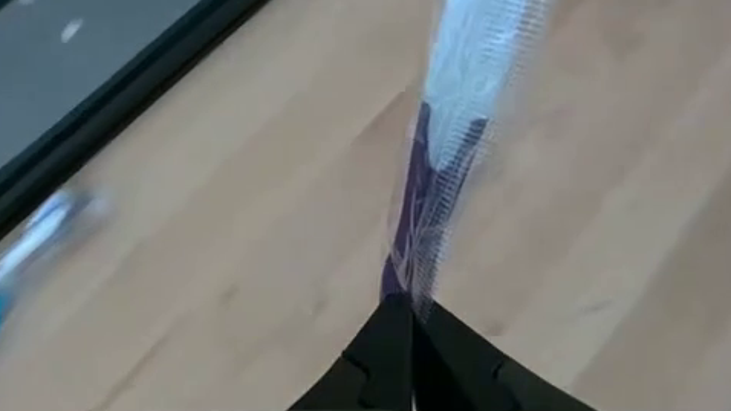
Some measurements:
The distance from the camera to the spot at (354,202) is 30.1 cm.
Of the spot at (52,237) and the wrapped toothbrush at (448,127), the one sitting further away is the spot at (52,237).
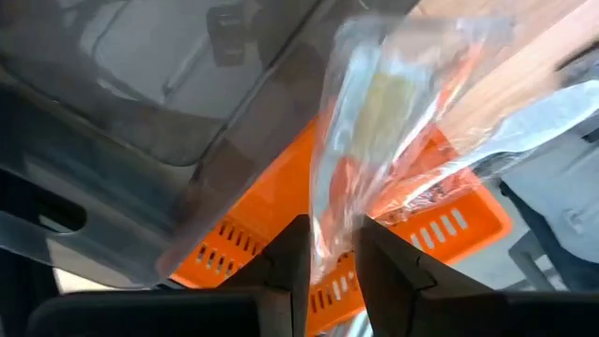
The distance from the camera to the spot at (99,58) is 16.8 cm.
Of the spot at (302,171) and the spot at (95,276), the one sitting further away is the spot at (302,171).
